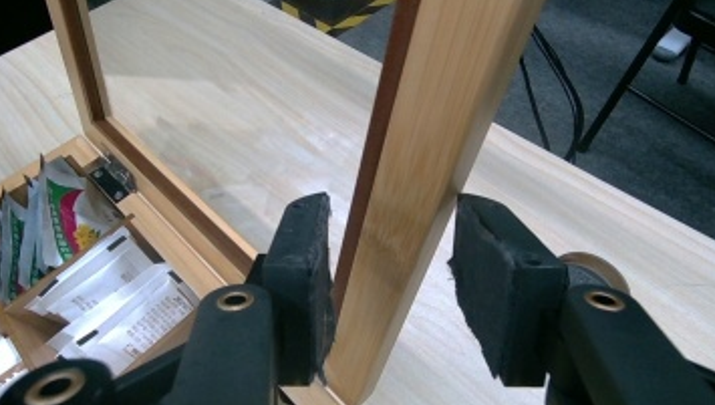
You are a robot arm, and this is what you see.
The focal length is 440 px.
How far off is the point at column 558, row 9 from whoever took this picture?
about 150.6 centimetres
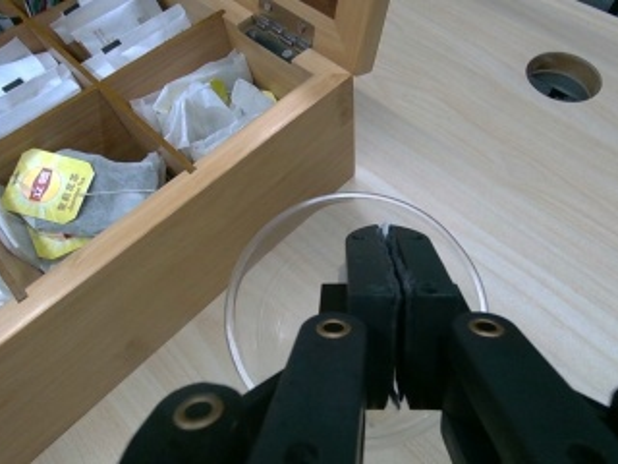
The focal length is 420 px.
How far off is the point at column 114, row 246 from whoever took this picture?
about 15.2 centimetres
